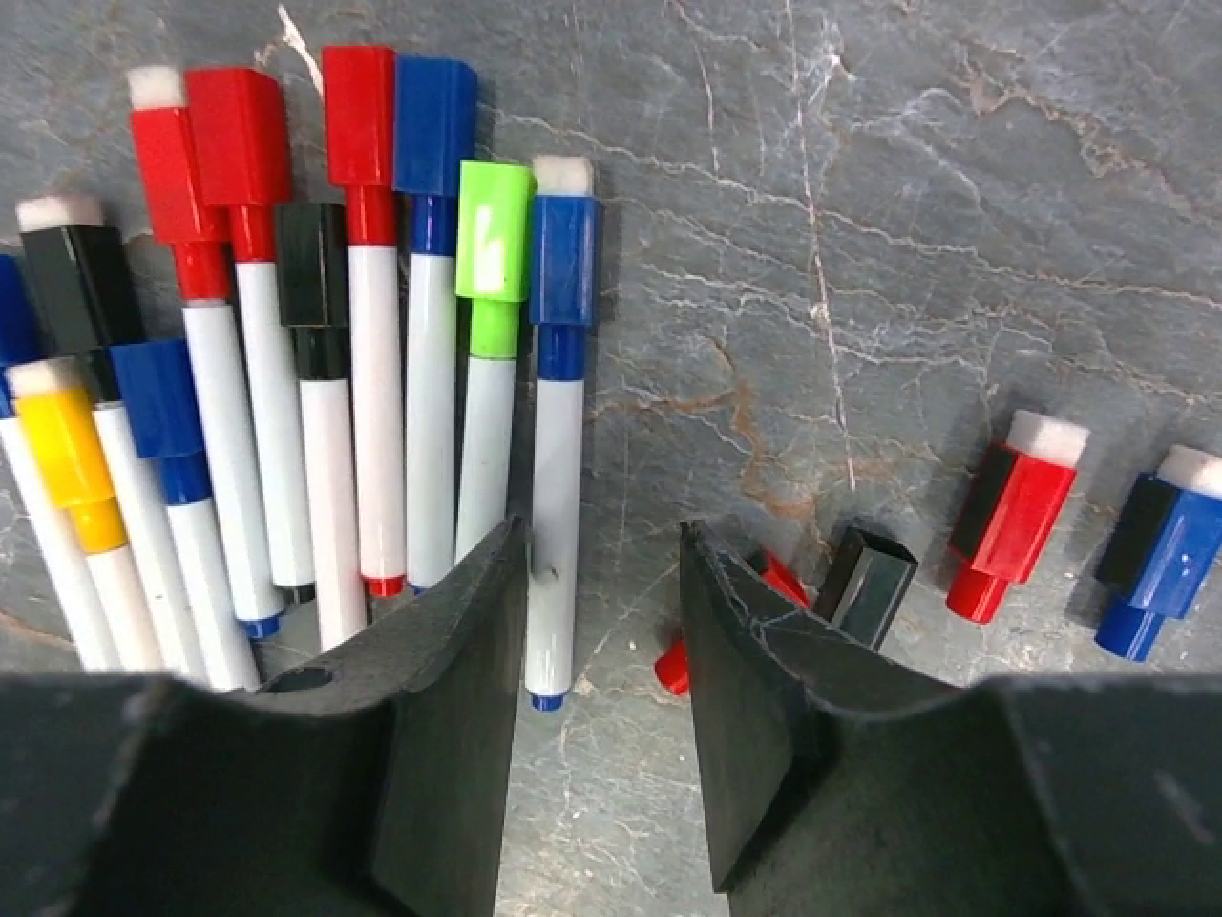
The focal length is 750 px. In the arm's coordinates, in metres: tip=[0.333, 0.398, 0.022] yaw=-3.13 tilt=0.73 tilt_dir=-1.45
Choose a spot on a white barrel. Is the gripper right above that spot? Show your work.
White barrel: pixel (73, 587)
Where the gripper would land: (605, 535)
Error right in the picture ~ -0.116 m
Error up in the picture ~ -0.014 m
Picture right, in the arm's axes = (cos(yaw), sin(yaw)) = (cos(-3.13), sin(-3.13)) = (-1.000, -0.012)
Picture up, in the arm's axes = (-sin(yaw), cos(yaw)) = (0.012, -1.000)
Move = error right * picture right + error up * picture up = -0.116 * (-1.000, -0.012) + (-0.014) * (0.012, -1.000) = (0.116, 0.015) m
Goal = tip + move = (0.333, 0.398) + (0.116, 0.015) = (0.449, 0.413) m
Length of the move = sqrt(0.116**2 + 0.015**2) = 0.117 m
Lined up (within 0.02 m)? 0.117 >= 0.02, so no
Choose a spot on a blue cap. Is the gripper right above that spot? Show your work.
Blue cap: pixel (434, 86)
Where the gripper would land: (605, 535)
Error right in the picture ~ -0.028 m
Error up in the picture ~ 0.083 m
Picture right, in the arm's axes = (cos(yaw), sin(yaw)) = (cos(-3.13), sin(-3.13)) = (-1.000, -0.012)
Picture up, in the arm's axes = (-sin(yaw), cos(yaw)) = (0.012, -1.000)
Move = error right * picture right + error up * picture up = -0.028 * (-1.000, -0.012) + 0.083 * (0.012, -1.000) = (0.029, -0.083) m
Goal = tip + move = (0.333, 0.398) + (0.029, -0.083) = (0.362, 0.315) m
Length of the move = sqrt(0.029**2 + (-0.083)**2) = 0.088 m
Lined up (within 0.02 m)? 0.088 >= 0.02, so no
